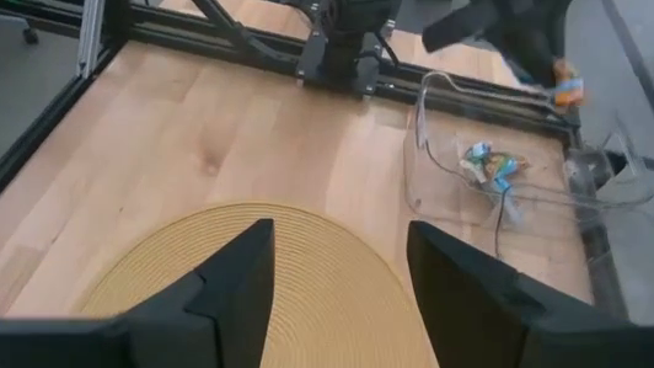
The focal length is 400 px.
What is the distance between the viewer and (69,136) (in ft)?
1.65

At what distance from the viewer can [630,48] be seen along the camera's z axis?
246.5 centimetres

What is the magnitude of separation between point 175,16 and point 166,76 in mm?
127

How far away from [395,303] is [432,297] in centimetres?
36.5

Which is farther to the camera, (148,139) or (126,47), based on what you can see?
(126,47)

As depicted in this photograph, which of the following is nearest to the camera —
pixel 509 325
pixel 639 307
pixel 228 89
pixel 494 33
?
pixel 509 325

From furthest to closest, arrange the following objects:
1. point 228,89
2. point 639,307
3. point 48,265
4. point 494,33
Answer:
1. point 228,89
2. point 639,307
3. point 48,265
4. point 494,33

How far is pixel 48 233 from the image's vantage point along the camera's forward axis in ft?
1.40

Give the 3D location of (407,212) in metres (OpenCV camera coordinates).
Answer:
(0.101, 0.035, 0.510)

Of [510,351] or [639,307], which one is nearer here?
[510,351]

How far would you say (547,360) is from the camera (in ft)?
0.18

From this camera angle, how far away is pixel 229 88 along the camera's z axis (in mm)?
594

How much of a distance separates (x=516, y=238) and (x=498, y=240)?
26 mm

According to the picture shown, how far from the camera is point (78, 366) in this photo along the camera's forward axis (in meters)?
0.03

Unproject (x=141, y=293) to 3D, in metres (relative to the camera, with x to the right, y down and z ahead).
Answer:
(-0.192, 0.113, 0.401)

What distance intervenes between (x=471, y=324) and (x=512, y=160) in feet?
1.68

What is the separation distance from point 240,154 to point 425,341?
31.6cm

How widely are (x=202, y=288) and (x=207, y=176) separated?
0.45m

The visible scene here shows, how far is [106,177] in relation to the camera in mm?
476

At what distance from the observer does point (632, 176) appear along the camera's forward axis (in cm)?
52.1

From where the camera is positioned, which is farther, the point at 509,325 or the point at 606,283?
the point at 606,283

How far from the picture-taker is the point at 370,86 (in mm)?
605

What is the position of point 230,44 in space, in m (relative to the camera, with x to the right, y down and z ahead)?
(-0.156, -0.224, 0.628)
